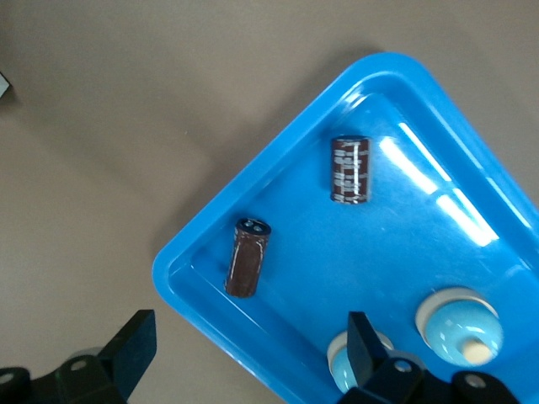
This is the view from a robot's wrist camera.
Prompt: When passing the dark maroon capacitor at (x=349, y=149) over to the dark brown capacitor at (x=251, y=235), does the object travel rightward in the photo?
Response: no

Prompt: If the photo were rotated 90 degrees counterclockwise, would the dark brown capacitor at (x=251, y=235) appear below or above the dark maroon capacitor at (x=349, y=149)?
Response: below

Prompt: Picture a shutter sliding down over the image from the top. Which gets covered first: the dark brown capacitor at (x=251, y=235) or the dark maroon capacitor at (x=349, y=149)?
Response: the dark maroon capacitor

